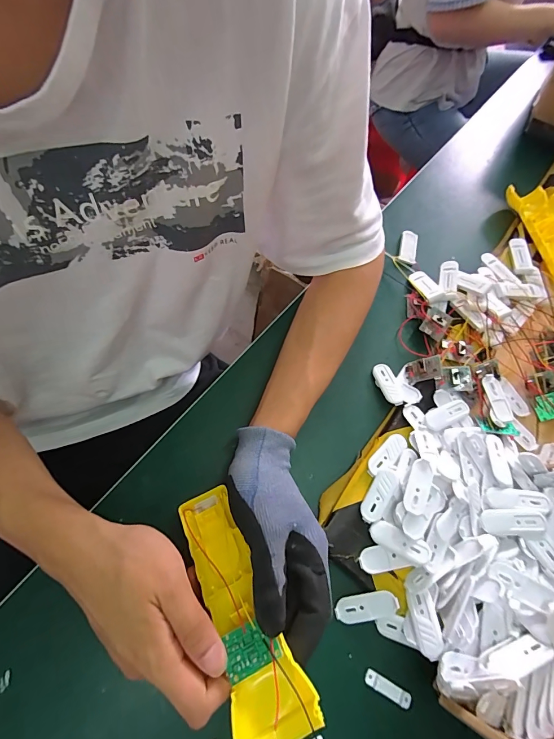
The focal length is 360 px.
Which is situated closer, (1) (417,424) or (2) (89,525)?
(2) (89,525)

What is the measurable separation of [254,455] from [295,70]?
0.256 meters

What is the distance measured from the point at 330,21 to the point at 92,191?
0.602 feet

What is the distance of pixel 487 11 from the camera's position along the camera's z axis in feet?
2.471

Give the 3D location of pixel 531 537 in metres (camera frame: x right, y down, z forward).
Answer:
(0.205, 0.135, 0.288)

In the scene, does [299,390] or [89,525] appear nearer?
[89,525]

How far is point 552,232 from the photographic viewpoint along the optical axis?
479 millimetres

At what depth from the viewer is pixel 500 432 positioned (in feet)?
1.129

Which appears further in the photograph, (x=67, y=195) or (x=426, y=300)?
(x=426, y=300)

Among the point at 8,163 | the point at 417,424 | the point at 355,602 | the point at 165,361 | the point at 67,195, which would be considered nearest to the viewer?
the point at 8,163

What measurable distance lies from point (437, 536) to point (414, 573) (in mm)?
36

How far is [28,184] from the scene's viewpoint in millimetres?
233

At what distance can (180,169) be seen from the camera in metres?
0.252

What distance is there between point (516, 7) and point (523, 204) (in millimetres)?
588

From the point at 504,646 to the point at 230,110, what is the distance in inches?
16.21

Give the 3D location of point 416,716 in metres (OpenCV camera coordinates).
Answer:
(0.104, 0.258, 0.267)

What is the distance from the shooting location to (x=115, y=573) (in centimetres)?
22.8

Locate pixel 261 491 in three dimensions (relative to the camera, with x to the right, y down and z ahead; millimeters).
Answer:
(-11, 87, 256)

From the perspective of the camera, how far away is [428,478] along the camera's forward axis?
0.314 metres

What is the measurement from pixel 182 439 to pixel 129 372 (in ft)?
0.397

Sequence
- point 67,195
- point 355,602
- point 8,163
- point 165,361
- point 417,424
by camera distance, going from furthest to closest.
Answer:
point 165,361 > point 417,424 > point 355,602 > point 67,195 > point 8,163

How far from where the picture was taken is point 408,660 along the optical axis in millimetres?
280

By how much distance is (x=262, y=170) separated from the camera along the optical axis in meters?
0.268
